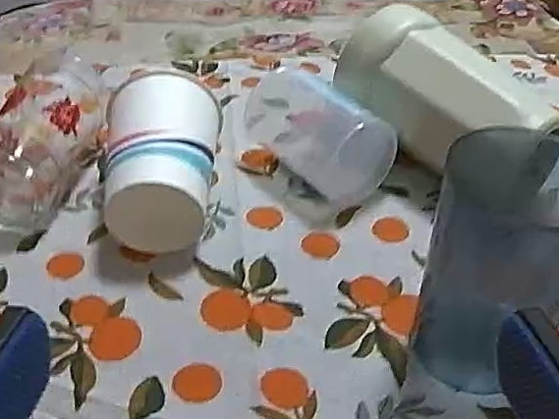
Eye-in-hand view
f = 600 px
Which side of the image centre is crowded by the paper cup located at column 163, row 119, left or right?
=> left
If this photo were mirrored left to right, would the paper cup end up on the left half?
=> no
